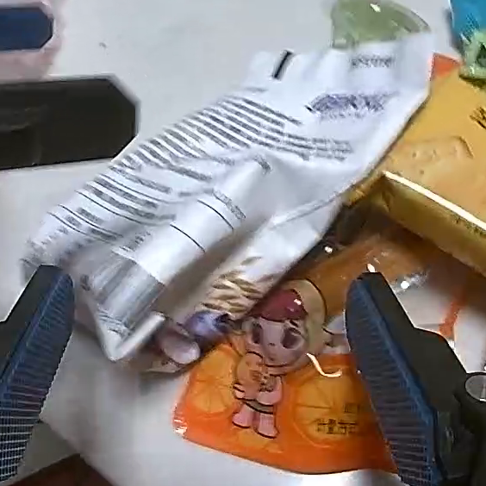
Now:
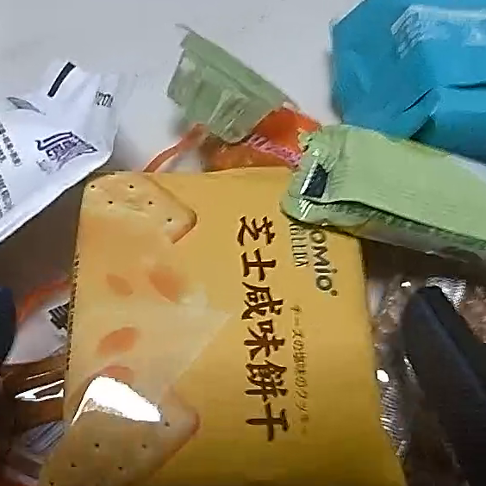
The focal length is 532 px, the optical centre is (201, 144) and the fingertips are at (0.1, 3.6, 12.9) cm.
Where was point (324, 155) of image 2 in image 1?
[482, 38]
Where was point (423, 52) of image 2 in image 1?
out of view
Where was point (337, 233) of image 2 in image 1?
out of view
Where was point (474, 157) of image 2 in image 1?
out of view
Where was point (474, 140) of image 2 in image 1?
out of view
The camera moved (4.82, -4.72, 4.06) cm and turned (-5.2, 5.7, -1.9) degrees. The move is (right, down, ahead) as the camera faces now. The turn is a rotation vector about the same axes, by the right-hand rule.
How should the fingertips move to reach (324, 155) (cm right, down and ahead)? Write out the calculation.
In image 1: (482, 38)
Lens distortion: too large to triangulate
Estimated depth ≈ 12.6 cm
Right of the camera = (x - centre x) * depth / focal length = (324 - 201) * 12.6 / 532 = 2.9 cm
Down from the camera = (y - centre y) * depth / focal length = (155 - 144) * 12.6 / 532 = 0.3 cm
From the fingertips = (right, down, depth) - fingertips = (2.9, 0.3, 12.6) - (0.1, 3.6, 12.9) = (2.8, -3.3, -0.3) cm
Between the fingers? no
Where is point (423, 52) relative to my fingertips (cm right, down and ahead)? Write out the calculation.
In image 1: out of view, so can't triangulate
Estimated depth ≈ 14.4 cm
Right of the camera ≈ 6.5 cm
Down from the camera ≈ -2.7 cm
From the fingertips = (right, down, depth) - fingertips = (6.5, -2.7, 14.4) - (0.1, 3.6, 12.9) = (6.4, -6.3, 1.5) cm
Between the fingers? no
